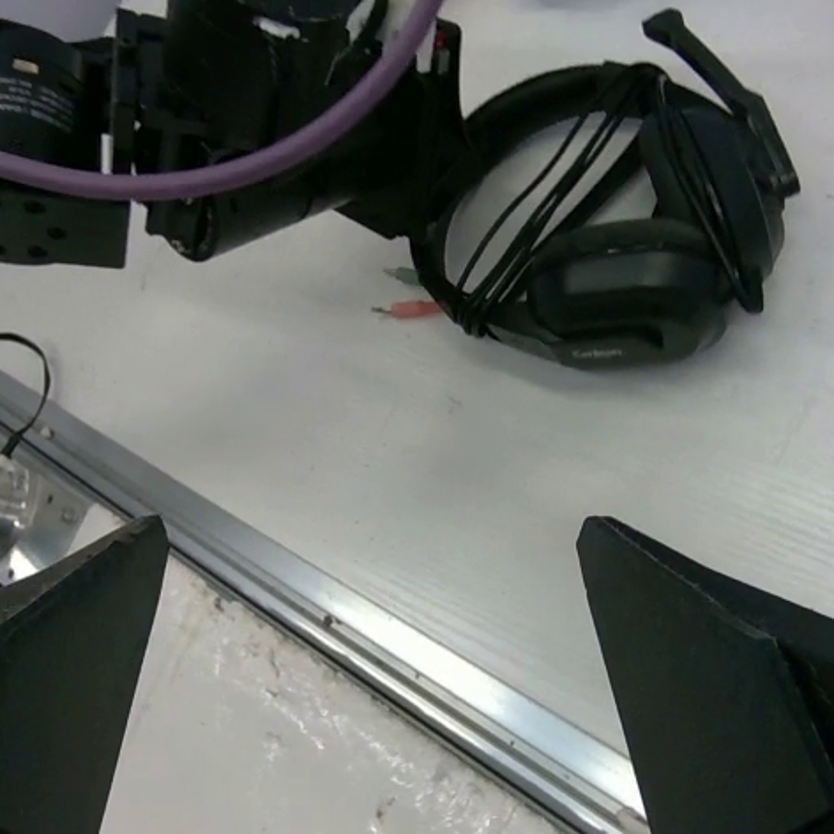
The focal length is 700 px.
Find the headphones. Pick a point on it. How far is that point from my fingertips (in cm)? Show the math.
Where the fingertips would meet: at (366, 524), depth ≈ 14.9 cm
Headphones: at (617, 294), depth ≈ 28.6 cm
Ahead = object depth - fingertip depth = 28.6 - 14.9 = 13.7 cm
Right of the fingertips ≈ 10.2 cm
Down from the fingertips ≈ -7.3 cm
Straight-line distance = sqrt(ahead^2 + right^2 + down^2) = sqrt(13.7^2 + 10.2^2 + (-7.3)^2) = 18.6 cm
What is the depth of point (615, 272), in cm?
28.5
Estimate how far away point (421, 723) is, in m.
0.33
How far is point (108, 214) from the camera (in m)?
0.23
